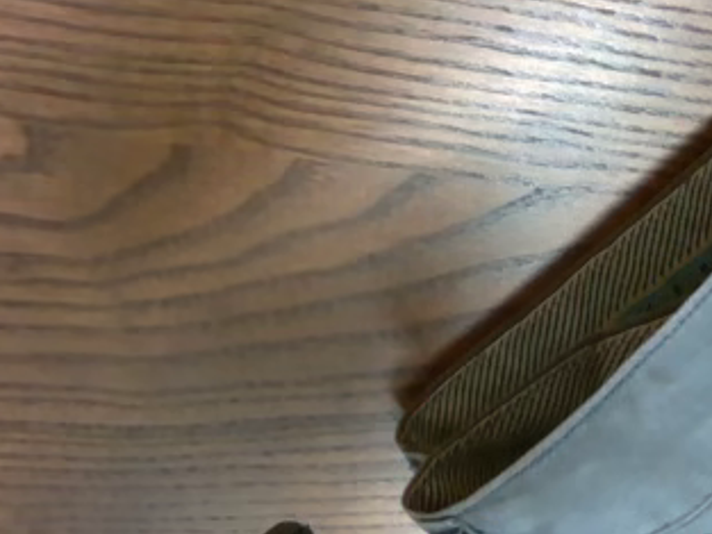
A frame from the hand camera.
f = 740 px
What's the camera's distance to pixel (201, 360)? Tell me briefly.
Measured from the camera, pixel (201, 360) is 21.7 cm away.
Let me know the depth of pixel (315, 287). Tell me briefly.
The range from the camera to pixel (315, 287) is 21.1 cm.
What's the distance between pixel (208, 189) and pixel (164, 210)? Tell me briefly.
Between pixel (208, 189) and pixel (164, 210), the distance is 1.3 cm.
